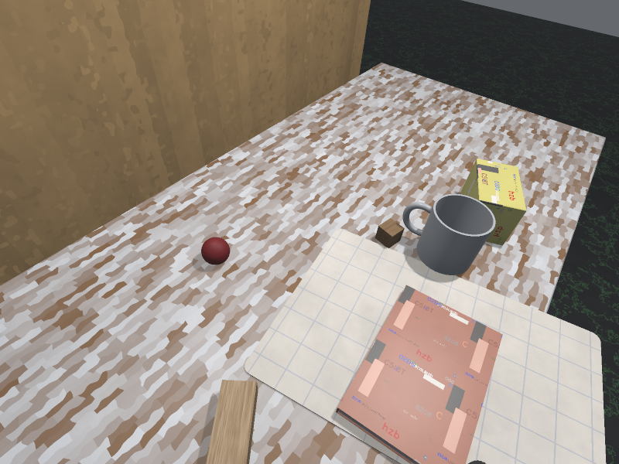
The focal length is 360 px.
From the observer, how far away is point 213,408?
1.257 feet

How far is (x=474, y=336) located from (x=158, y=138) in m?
0.602

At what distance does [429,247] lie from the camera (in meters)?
0.510

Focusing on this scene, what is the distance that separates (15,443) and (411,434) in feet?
1.296

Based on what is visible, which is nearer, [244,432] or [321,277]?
[244,432]

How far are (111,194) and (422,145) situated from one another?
2.018 ft

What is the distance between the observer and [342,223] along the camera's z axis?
0.586 m

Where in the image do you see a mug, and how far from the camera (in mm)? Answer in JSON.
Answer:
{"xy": [447, 242], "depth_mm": 480}

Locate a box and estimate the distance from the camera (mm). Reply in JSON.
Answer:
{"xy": [497, 196], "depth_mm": 531}

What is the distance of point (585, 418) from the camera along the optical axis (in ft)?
1.294

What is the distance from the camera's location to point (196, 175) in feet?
2.133

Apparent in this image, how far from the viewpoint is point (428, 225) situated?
1.658 feet

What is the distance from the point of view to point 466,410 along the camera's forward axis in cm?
37.9

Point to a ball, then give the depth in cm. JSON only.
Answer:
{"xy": [215, 250], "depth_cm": 48.7}

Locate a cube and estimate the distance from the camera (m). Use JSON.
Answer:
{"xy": [389, 233], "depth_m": 0.536}

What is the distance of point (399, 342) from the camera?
1.401 feet

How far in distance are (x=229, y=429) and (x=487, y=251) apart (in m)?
0.447

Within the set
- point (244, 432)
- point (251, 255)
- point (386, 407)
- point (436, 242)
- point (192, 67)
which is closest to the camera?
point (244, 432)

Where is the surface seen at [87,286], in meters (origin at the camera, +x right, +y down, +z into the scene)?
(-0.299, 0.073, 0.478)

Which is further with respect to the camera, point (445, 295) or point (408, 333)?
point (445, 295)

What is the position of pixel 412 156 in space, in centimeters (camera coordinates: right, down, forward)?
(21.0, -15.4, 72.7)
